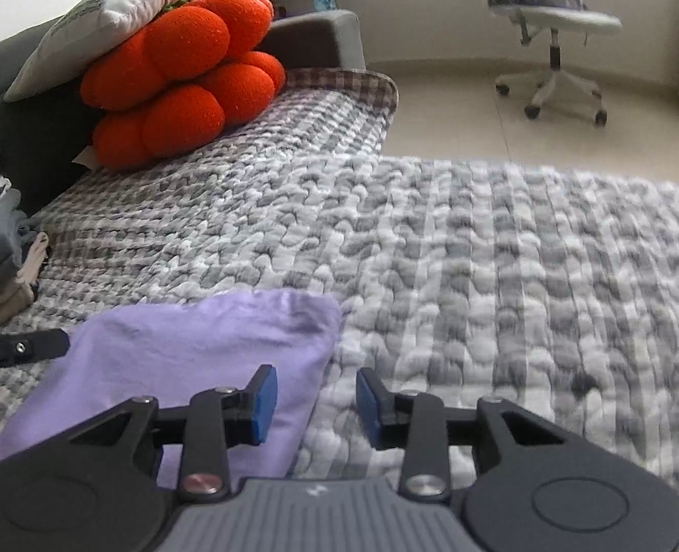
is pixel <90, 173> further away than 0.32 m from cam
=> yes
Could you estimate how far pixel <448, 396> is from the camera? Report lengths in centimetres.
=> 17.8 cm
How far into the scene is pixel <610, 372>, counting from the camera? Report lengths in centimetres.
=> 16.0 cm
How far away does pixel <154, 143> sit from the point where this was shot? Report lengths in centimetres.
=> 51.1 cm
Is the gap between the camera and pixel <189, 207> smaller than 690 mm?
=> yes
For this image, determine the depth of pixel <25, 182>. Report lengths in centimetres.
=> 52.8 cm
